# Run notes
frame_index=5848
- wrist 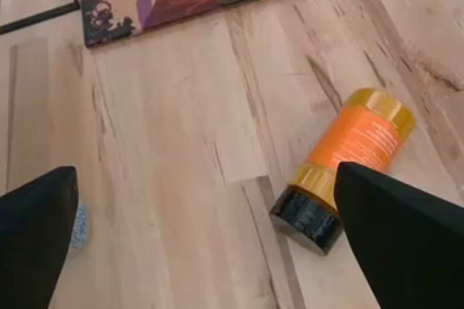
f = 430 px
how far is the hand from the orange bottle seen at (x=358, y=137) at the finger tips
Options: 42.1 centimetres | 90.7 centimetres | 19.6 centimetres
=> 19.6 centimetres
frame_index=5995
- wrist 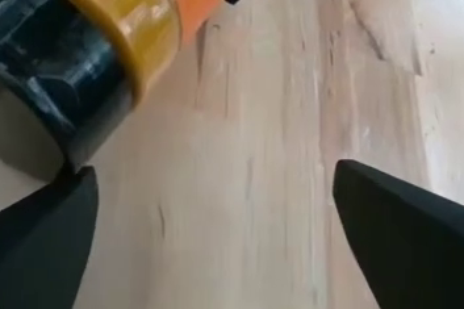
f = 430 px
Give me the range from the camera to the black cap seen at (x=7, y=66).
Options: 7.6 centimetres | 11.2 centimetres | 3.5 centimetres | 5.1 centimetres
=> 7.6 centimetres
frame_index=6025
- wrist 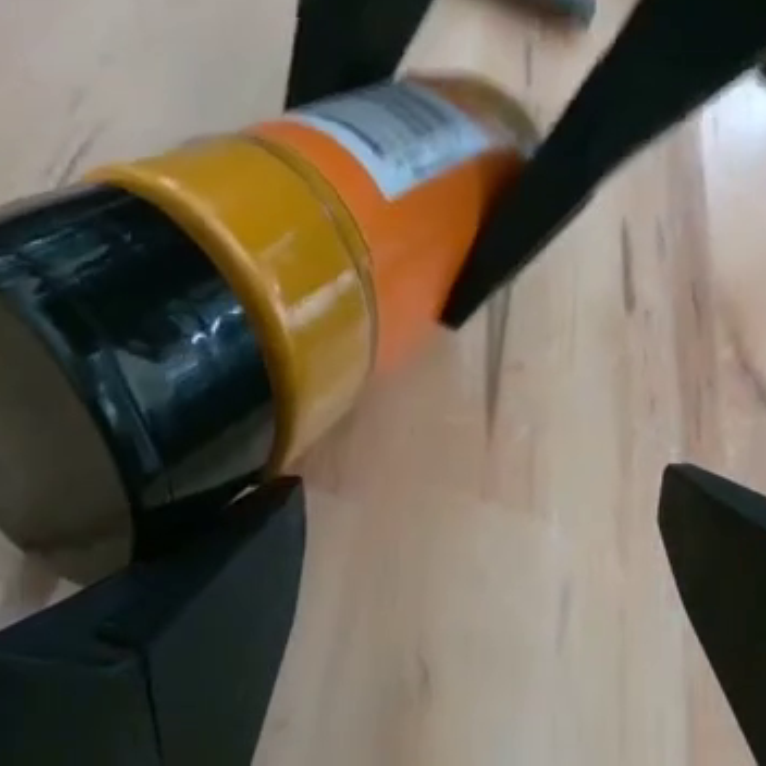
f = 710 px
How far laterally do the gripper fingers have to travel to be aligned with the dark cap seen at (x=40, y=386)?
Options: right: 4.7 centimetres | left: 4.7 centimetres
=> left: 4.7 centimetres
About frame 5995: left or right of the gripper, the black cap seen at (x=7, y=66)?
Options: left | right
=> left
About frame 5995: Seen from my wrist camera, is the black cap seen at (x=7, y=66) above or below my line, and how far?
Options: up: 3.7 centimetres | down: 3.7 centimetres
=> up: 3.7 centimetres
